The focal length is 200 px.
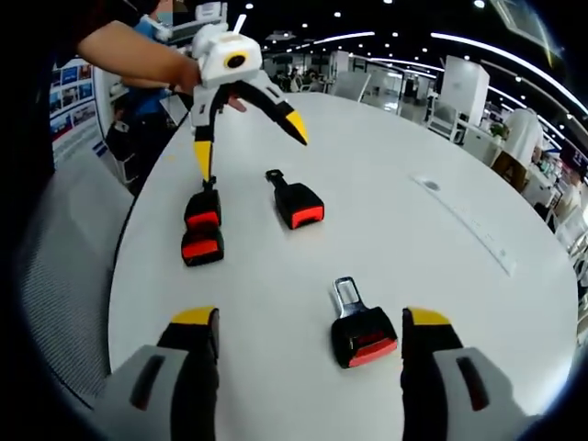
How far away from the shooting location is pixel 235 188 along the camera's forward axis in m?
0.32

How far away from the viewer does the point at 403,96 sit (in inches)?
164.96

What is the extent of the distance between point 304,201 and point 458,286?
0.24m

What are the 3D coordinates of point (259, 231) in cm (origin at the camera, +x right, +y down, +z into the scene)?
(-5.5, 0.7, 24.8)

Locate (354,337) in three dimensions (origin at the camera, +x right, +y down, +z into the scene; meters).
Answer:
(0.041, 0.088, 0.130)

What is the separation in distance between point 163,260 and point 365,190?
1.087 ft

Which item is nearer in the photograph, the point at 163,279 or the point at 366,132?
the point at 163,279

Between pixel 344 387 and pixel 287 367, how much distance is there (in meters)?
0.05

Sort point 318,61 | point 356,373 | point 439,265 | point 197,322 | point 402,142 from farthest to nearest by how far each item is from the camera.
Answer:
point 318,61
point 402,142
point 439,265
point 356,373
point 197,322

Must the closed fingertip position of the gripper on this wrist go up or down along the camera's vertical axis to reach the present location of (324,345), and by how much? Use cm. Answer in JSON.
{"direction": "down", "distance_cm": 4.6}

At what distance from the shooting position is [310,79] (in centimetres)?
475.1

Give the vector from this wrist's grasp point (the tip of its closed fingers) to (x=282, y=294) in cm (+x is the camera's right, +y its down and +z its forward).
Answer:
(-2.4, 0.8, 6.1)

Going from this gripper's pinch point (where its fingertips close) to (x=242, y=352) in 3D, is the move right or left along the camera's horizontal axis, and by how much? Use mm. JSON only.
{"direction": "left", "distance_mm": 58}

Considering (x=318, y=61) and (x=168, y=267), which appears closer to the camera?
(x=168, y=267)

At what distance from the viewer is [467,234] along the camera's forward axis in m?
0.25

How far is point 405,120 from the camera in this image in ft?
2.77

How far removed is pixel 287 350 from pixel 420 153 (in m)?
0.60

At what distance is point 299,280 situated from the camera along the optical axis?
19.9cm

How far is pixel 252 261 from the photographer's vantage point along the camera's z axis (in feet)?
0.70

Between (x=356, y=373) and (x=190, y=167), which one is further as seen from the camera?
(x=190, y=167)

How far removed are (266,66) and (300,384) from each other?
684.4 cm

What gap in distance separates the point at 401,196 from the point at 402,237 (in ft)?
0.35

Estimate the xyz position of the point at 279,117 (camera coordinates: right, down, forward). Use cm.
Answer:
(-3.0, -14.2, 22.6)

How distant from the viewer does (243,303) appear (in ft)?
0.58

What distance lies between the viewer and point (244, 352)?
0.464 ft

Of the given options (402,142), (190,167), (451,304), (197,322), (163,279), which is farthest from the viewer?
(402,142)

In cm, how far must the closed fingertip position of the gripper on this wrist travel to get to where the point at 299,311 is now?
5.3
